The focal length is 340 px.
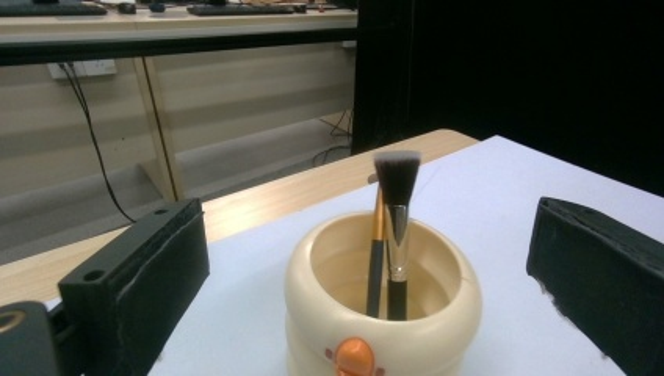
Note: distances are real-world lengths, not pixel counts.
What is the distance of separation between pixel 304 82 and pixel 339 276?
5.004 ft

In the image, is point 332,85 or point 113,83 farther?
point 332,85

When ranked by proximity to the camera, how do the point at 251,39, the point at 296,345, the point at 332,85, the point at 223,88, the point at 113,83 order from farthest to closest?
the point at 332,85
the point at 223,88
the point at 113,83
the point at 251,39
the point at 296,345

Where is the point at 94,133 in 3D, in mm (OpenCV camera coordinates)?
(-814, -186, 1152)

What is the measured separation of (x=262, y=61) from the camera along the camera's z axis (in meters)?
1.446

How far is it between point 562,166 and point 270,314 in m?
0.469

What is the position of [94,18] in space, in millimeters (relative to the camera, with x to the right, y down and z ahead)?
(-777, -556, 1100)

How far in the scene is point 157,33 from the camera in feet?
2.785

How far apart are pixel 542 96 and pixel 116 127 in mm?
1400

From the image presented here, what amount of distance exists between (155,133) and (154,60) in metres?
0.267

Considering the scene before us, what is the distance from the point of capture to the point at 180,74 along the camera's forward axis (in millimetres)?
1262

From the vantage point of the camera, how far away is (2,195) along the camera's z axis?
3.484ft

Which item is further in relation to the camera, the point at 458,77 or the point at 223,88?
the point at 223,88

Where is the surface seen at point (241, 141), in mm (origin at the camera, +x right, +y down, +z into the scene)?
(-484, -248, 1808)

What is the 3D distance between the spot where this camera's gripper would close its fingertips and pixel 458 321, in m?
0.079

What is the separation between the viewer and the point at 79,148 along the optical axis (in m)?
1.134

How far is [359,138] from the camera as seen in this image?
1.518 meters

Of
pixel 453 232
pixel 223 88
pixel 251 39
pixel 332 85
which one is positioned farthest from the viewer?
pixel 332 85

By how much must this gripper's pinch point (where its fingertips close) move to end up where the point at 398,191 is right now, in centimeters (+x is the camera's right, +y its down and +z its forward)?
(2.7, -0.5, 7.8)

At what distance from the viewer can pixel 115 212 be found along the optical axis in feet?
4.563

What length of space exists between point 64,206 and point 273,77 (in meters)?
0.987

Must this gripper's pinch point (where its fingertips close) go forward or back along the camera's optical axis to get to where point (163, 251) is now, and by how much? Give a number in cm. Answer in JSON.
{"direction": "back", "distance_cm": 4.2}

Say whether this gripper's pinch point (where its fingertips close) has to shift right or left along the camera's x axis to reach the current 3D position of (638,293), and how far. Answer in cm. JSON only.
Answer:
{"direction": "right", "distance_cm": 4.8}

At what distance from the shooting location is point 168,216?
78 mm

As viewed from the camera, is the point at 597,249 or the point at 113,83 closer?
the point at 597,249

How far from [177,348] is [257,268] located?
0.087 metres

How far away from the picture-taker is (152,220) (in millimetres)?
77
